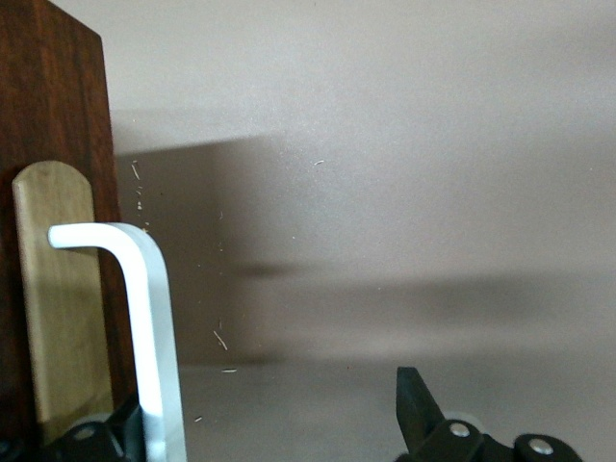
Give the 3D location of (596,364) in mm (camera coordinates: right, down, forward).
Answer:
(185, 84, 240)

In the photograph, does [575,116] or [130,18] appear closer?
[575,116]

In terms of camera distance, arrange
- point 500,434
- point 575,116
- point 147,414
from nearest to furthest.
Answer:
point 147,414
point 575,116
point 500,434

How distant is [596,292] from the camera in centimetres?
23.7

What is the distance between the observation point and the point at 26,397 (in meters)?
0.113

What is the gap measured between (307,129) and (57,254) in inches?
7.01

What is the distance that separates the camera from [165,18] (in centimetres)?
27.0

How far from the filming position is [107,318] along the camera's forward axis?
0.140m

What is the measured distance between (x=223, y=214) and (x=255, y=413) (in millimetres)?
152

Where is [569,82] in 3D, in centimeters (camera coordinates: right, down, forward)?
(16.1, -9.5, 23.1)

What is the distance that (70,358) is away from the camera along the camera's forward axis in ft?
0.401

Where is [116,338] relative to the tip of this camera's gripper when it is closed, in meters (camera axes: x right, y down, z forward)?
(-0.064, -0.023, -0.022)

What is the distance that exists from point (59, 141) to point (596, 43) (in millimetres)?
294

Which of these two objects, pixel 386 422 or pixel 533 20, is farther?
pixel 386 422

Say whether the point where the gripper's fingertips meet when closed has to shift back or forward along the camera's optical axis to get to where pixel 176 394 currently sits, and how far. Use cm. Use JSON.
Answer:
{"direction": "back", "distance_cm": 4.1}

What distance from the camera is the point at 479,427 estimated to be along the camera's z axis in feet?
0.835

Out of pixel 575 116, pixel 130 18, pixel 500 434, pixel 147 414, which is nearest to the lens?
pixel 147 414

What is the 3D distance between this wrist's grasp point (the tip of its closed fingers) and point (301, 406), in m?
0.128

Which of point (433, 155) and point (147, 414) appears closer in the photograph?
point (147, 414)

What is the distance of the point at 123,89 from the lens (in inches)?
10.96

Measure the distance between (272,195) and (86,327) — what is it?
0.159 m

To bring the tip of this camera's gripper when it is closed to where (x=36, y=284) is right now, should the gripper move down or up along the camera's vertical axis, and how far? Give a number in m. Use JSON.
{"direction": "up", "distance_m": 0.047}

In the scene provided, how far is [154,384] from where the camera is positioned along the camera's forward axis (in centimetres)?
11.5

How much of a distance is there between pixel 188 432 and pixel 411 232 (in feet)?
0.757

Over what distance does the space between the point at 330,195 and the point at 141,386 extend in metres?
0.176

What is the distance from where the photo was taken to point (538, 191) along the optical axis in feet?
0.782

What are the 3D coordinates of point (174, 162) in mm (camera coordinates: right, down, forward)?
(-101, -54, 276)
